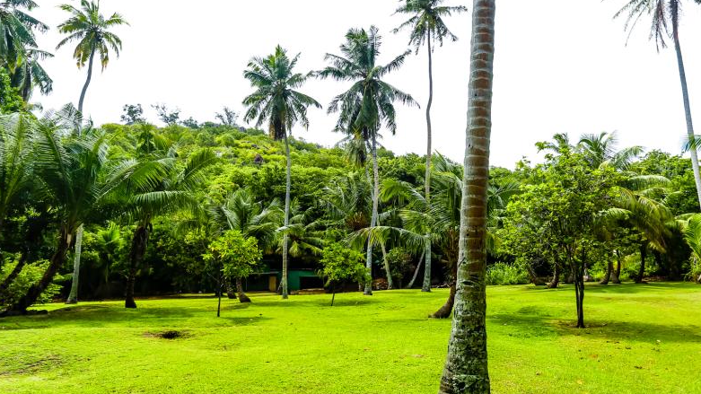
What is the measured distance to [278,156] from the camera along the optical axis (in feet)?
162

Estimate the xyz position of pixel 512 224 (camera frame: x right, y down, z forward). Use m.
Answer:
(4.05, 0.69, 10.90)

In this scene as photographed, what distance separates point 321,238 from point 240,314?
16.3 m

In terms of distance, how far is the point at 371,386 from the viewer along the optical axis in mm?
6068

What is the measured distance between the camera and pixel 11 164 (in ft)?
43.5

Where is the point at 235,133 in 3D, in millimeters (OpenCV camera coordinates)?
(-15640, -8821, 61976)

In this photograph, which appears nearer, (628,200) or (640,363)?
(640,363)

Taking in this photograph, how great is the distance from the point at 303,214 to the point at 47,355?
81.0 ft

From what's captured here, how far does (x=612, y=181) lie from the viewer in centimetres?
996

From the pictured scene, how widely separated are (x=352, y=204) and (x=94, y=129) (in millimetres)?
18715

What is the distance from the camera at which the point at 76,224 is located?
14757mm

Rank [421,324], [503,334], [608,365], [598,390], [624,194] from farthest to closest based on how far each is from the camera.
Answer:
[624,194], [421,324], [503,334], [608,365], [598,390]

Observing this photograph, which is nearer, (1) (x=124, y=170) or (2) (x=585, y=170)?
(2) (x=585, y=170)

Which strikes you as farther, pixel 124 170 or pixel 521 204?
pixel 124 170

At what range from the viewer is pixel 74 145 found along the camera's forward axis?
14.4 m

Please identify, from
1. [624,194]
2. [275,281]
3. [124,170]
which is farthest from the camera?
[275,281]

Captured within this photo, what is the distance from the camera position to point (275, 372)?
22.6 ft

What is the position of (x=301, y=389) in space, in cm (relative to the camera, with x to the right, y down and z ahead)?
(-64, 253, 601)

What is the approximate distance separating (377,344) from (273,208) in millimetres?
21516

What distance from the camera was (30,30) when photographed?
25480 millimetres

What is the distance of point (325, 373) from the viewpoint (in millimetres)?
6755

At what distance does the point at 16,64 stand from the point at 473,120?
80.3 ft

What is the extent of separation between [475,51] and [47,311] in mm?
16413
